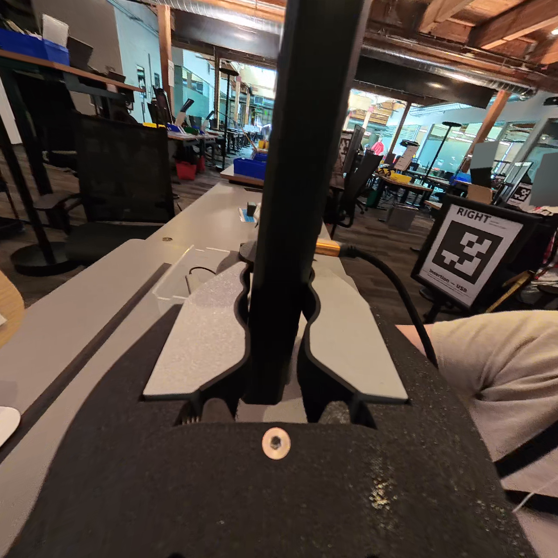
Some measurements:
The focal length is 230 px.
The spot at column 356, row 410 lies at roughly 6.3 centimeters from the camera.
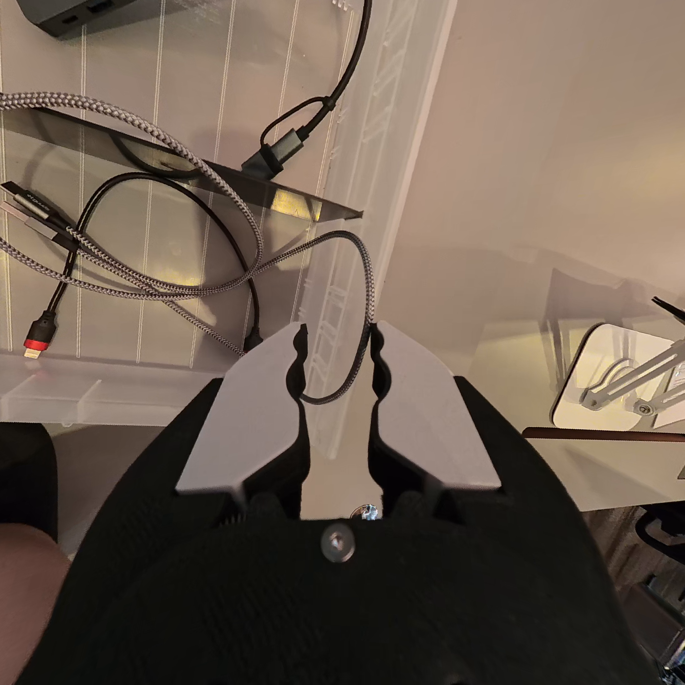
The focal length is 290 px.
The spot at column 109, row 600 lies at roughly 4.7 centimeters from the camera.
